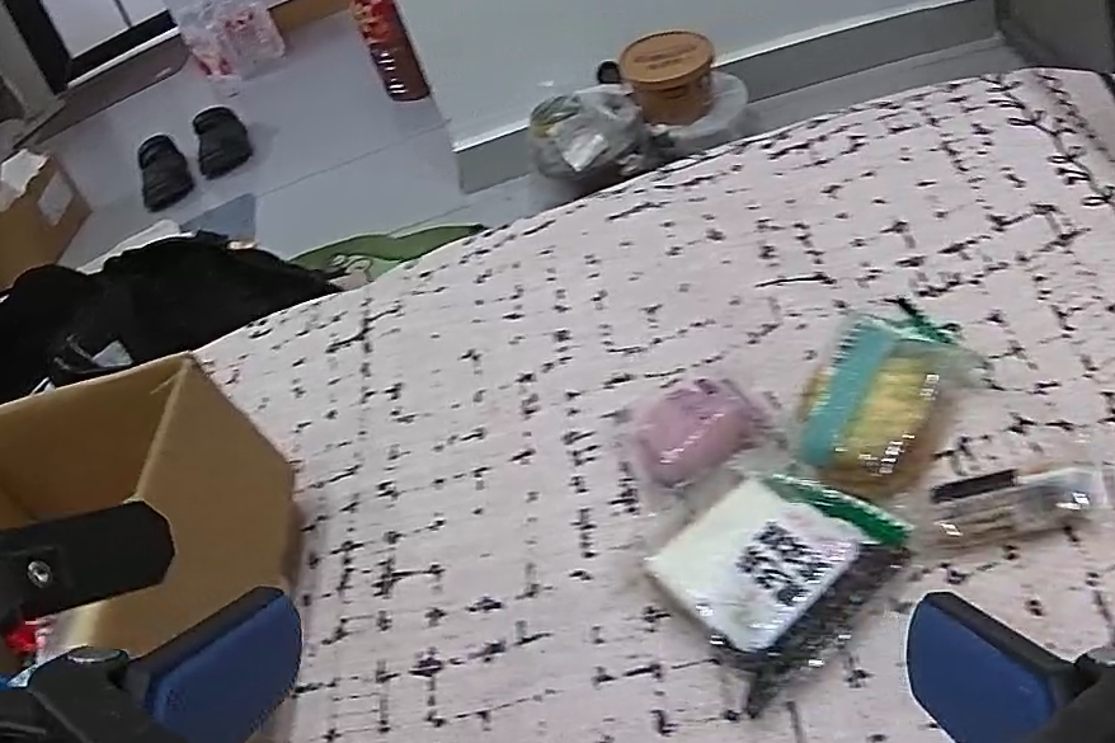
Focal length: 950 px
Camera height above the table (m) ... 0.262
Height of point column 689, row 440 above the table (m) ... 0.019
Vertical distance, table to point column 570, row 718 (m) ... 0.000
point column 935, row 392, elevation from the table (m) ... 0.018
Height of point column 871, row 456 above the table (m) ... 0.017
